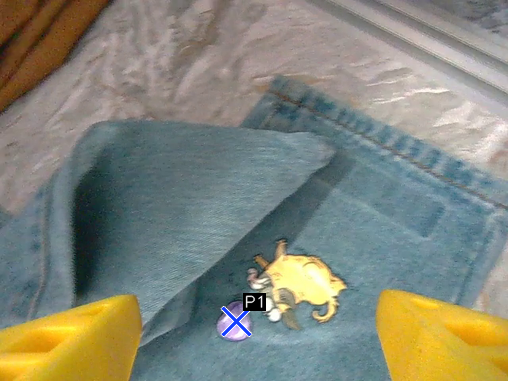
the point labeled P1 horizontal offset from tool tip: 1.3 cm left.
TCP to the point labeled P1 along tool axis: 7.5 cm.
